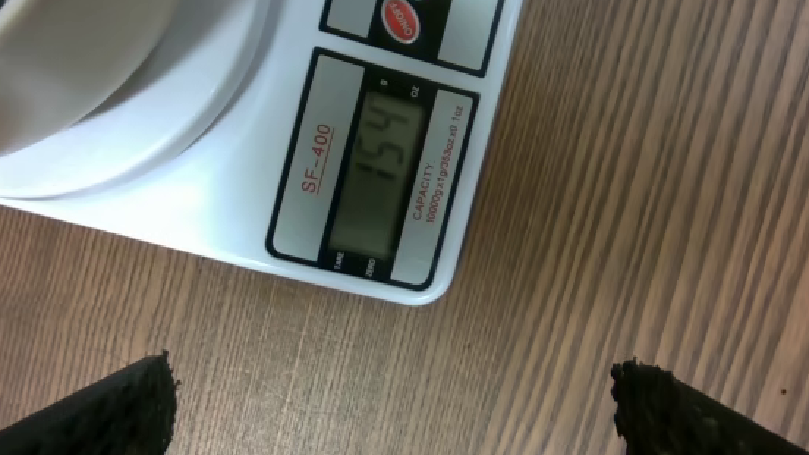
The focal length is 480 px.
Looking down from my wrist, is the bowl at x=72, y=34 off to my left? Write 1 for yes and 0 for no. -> 1
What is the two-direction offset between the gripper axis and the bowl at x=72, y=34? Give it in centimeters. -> left by 5.6 centimeters, up by 6.5 centimeters
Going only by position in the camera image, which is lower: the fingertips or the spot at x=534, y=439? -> the spot at x=534, y=439
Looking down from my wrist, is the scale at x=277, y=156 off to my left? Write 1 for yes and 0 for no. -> 1
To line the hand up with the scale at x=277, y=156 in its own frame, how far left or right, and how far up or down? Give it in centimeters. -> left by 4.0 centimeters, up by 2.3 centimeters
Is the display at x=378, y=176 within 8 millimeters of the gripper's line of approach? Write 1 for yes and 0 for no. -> 0
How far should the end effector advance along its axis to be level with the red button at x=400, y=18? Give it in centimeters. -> 9.4 centimeters
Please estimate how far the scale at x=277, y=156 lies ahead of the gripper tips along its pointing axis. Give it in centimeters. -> 7.3 centimeters
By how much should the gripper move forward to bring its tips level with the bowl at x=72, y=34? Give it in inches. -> 0.6 inches
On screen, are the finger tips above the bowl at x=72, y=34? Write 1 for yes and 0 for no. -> 0
